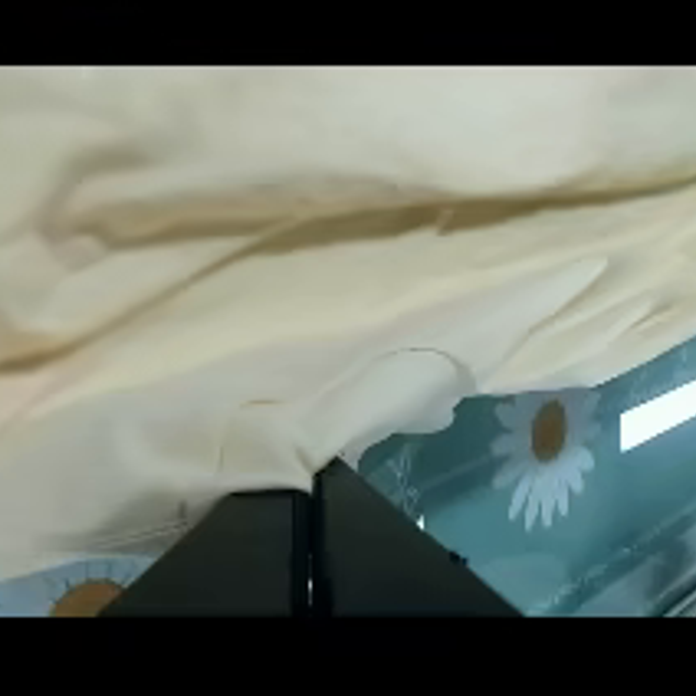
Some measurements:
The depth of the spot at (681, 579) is 64.2cm.
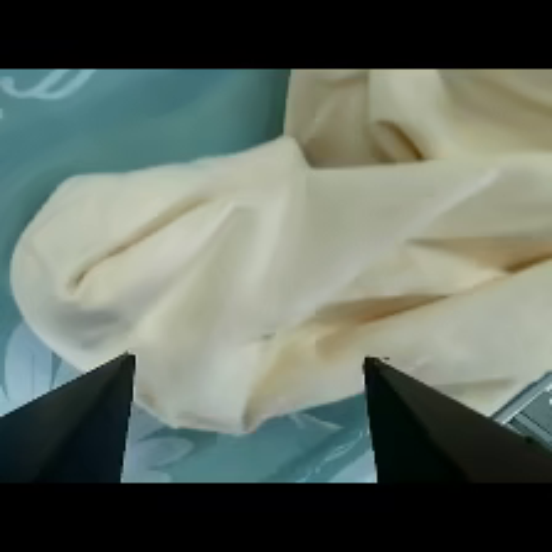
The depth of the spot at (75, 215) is 16.2cm.
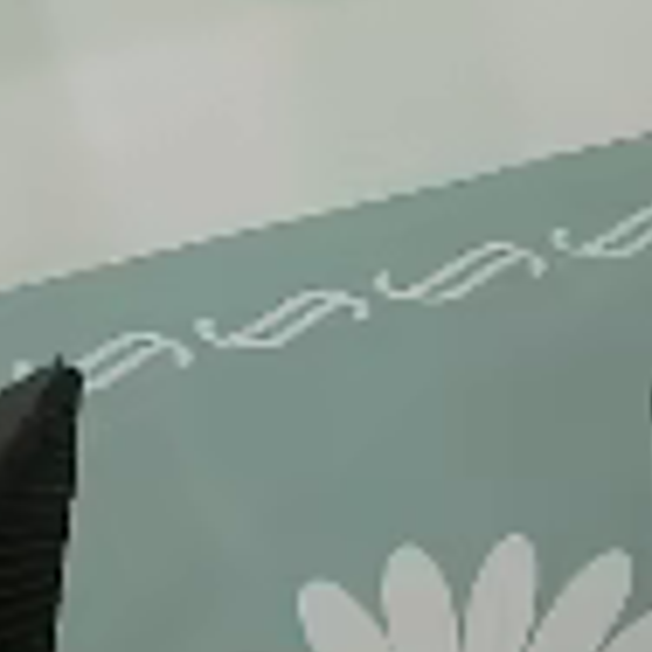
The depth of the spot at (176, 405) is 31.7cm.
